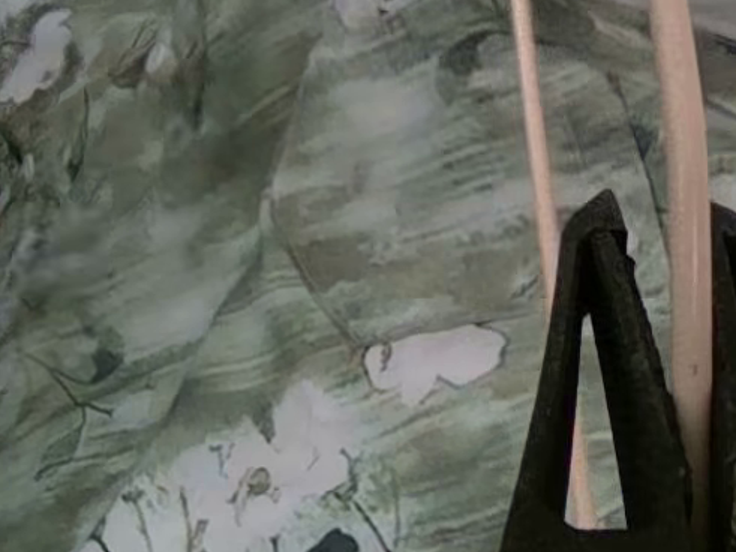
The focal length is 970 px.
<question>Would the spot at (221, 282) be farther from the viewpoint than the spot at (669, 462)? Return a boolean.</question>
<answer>true</answer>
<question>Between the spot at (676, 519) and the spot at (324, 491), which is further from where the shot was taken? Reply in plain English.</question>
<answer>In terms of distance to the camera, between the spot at (324, 491) and the spot at (676, 519) the larger belongs to the spot at (324, 491).</answer>
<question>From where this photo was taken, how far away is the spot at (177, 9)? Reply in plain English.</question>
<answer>Seen from the camera, the spot at (177, 9) lies at a depth of 44.3 cm.</answer>
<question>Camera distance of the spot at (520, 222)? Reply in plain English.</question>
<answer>The spot at (520, 222) appears at a camera distance of 30.0 cm.</answer>
